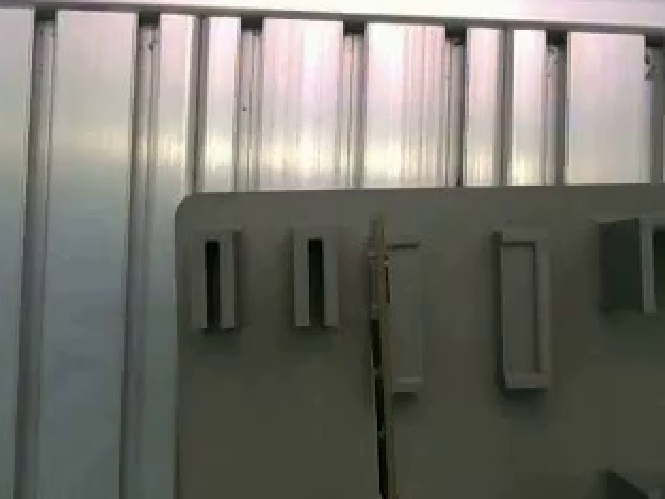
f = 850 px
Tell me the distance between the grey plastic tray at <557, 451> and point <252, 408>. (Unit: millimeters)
117 millimeters
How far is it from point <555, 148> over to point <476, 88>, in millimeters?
39 millimeters
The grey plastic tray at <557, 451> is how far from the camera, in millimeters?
320 millimeters
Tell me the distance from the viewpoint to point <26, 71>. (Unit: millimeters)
326 millimeters
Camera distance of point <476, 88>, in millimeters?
330 millimeters
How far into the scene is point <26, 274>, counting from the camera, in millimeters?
326 millimeters
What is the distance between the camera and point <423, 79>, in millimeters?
330 millimeters
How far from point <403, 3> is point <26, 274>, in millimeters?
180 millimeters
